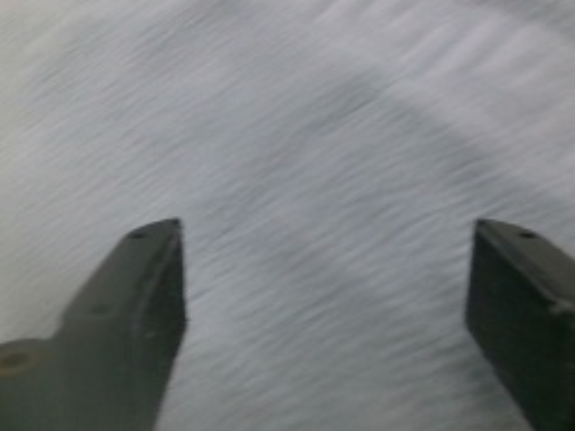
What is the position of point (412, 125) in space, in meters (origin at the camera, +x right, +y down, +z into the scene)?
(0.038, -0.027, 0.162)

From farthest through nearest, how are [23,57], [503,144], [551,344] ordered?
1. [23,57]
2. [503,144]
3. [551,344]

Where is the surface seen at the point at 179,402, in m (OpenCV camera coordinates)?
(-0.028, 0.048, 0.133)

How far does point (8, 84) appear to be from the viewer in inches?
8.44

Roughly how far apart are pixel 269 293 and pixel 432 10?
0.375 ft

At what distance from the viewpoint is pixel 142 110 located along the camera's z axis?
0.190m

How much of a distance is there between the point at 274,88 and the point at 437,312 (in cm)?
9.4

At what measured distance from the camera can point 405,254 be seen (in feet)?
0.466

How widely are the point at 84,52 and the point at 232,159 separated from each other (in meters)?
0.091

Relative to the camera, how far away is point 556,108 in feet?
0.507

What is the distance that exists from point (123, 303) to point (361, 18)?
0.150 metres

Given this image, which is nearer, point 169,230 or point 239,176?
point 169,230

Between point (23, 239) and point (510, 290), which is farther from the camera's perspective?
point (23, 239)

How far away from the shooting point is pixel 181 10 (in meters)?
0.213

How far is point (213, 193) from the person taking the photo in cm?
16.6

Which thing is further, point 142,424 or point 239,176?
point 239,176

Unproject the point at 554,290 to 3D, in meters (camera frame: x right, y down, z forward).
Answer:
(0.035, 0.010, 0.070)

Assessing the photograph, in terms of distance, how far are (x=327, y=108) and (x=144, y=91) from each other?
0.070 metres

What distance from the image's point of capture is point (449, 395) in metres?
0.122

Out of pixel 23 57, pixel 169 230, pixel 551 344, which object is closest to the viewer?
pixel 551 344

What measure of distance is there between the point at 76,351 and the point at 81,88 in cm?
15.9

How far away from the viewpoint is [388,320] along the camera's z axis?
134mm

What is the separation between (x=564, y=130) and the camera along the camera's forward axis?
15.0 cm
